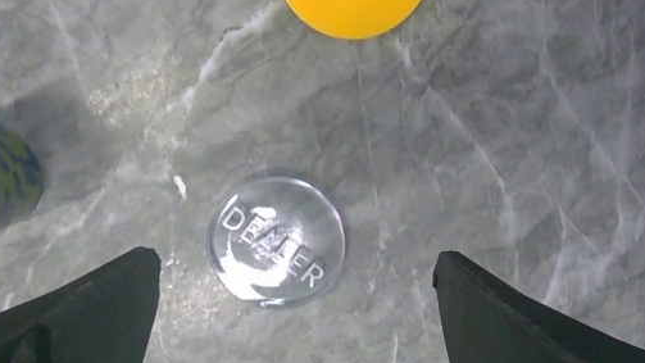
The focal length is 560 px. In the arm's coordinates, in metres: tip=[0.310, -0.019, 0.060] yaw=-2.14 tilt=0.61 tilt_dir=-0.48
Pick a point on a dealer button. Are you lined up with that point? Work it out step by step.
Dealer button: pixel (275, 240)
Spot straight below the gripper: (308, 203)
Offset right in the picture ~ -0.012 m
Offset up in the picture ~ -0.014 m
Picture right, in the arm's axes = (cos(yaw), sin(yaw)) = (cos(-2.14), sin(-2.14)) = (-0.539, -0.842)
Picture up, in the arm's axes = (-sin(yaw), cos(yaw)) = (0.842, -0.539)
Move = offset right * picture right + offset up * picture up = -0.012 * (-0.539, -0.842) + (-0.014) * (0.842, -0.539) = (-0.005, 0.018) m
New position = tip + move = (0.310, -0.019) + (-0.005, 0.018) = (0.305, -0.001) m
Distance to move = sqrt((-0.005)**2 + 0.018**2) = 0.019 m
Lined up (within 0.02 m)? 0.019 < 0.02, so yes
